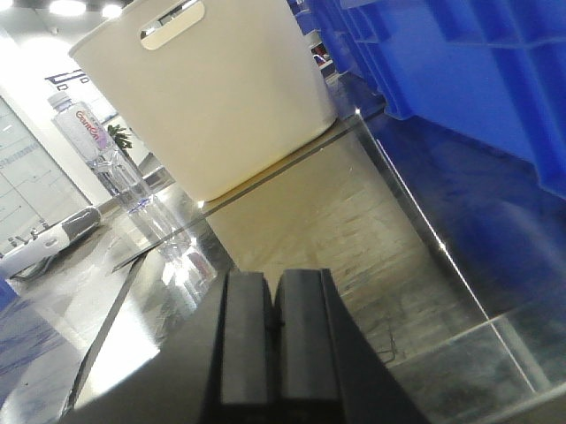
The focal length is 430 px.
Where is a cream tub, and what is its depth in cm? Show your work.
Pixel: (221, 97)
Edge pixels: (134, 132), (296, 20)
Size in the image = sqrt((296 - 134)^2 + (132 - 20)^2) = 197 px
True size: about 22.5 cm
Distance = focal length * true size / size in the image = 430 * 22.5 / 197 = 49.1 cm
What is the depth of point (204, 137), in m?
0.518
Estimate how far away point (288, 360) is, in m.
0.078
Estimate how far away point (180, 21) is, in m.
0.465
